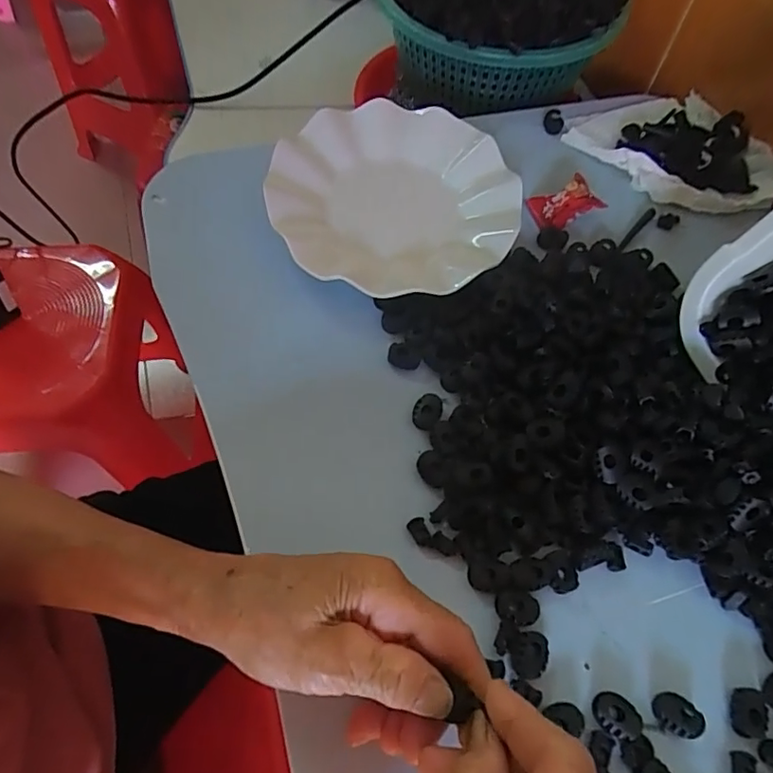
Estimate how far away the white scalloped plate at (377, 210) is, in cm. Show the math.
Edge pixels: (264, 199), (522, 199)
Physical size ≈ 19.6 cm
Size in the image = 522 - 264 = 258 px
Focal length ≈ 540 px
Depth = focal length · physical size / size in the image = 540 · 19.6 / 258 = 41.0 cm
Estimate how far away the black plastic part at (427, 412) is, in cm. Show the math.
Edge pixels: (427, 393), (427, 431)
Physical size ≈ 2.4 cm
Size in the image = 431 - 393 = 38 px
Depth = focal length · physical size / size in the image = 540 · 2.4 / 38 = 34.1 cm
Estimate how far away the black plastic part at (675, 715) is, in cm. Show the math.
Edge pixels: (651, 703), (704, 729)
Physical size ≈ 2.9 cm
Size in the image = √((704 - 651)² + (729 - 703)²) = 59 px
Depth = focal length · physical size / size in the image = 540 · 2.9 / 59 = 26.5 cm
